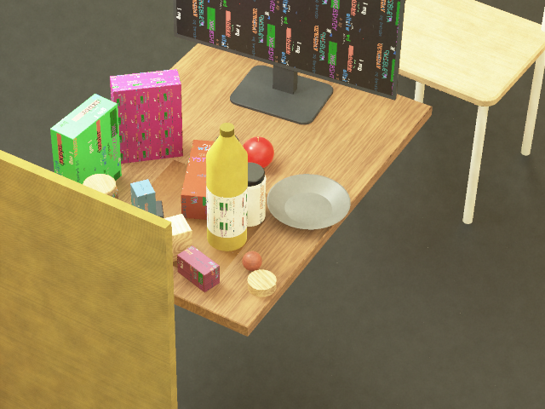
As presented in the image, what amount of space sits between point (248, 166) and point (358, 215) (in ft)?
3.917

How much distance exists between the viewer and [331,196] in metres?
3.497

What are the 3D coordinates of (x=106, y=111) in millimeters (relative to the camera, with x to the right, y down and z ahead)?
(-364, -205, 3389)

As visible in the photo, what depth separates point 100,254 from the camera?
9.166ft

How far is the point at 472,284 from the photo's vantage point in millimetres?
4316

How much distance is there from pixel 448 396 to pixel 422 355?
0.504 feet

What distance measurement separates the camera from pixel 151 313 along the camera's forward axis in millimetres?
2820

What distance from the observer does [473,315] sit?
166.29 inches

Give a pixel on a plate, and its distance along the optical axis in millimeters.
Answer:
(308, 201), 3490 millimeters

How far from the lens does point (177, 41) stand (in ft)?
16.916

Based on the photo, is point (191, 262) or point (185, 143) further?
point (185, 143)

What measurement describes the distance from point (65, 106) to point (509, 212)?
4.702 feet

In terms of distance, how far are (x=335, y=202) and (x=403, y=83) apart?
1599 millimetres

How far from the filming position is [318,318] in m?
4.205

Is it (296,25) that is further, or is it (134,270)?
(296,25)

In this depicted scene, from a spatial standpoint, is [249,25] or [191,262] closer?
[191,262]

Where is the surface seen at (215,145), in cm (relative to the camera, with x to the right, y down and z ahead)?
(-12.0, -12.3, 321.9)

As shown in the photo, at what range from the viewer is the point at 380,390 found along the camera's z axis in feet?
13.166
